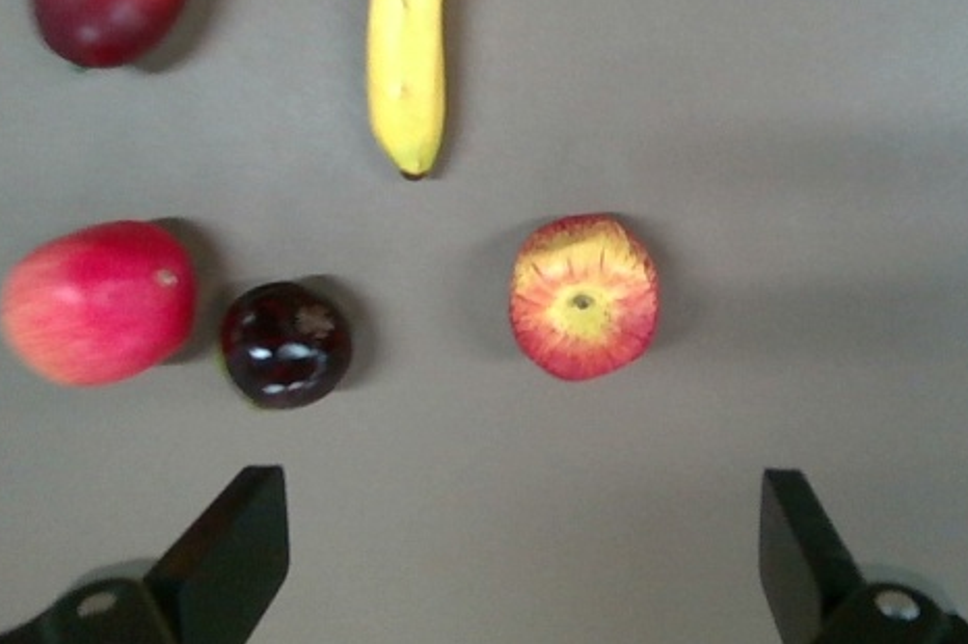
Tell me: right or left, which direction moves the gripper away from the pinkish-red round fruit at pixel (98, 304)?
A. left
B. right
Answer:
B
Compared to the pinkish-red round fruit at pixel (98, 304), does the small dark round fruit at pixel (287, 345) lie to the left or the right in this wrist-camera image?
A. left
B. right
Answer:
B
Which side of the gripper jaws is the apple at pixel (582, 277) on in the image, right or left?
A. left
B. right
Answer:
B
